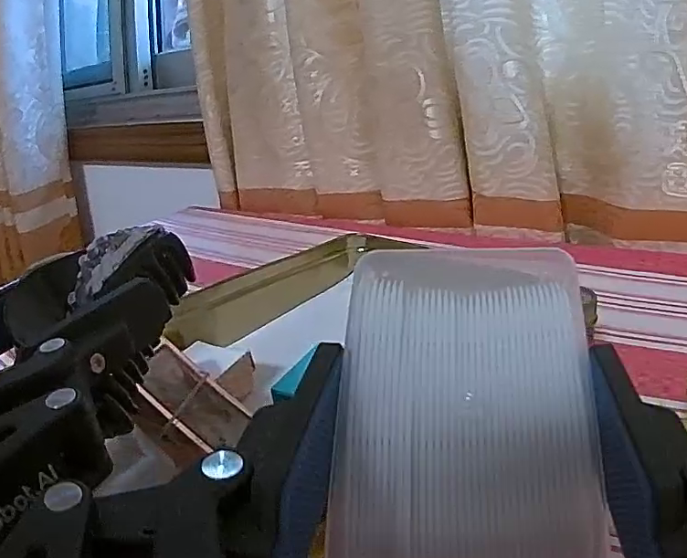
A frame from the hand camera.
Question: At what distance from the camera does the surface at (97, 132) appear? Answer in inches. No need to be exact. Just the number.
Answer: 36

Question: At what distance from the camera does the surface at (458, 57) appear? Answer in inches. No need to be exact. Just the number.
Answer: 18

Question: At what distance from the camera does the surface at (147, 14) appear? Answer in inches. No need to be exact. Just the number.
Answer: 35

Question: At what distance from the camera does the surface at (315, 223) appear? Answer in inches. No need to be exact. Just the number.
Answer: 24

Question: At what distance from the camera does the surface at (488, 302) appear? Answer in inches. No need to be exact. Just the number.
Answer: 5

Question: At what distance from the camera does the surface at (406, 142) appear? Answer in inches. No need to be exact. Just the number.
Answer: 21

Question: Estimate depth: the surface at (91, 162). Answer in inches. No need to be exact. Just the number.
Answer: 37

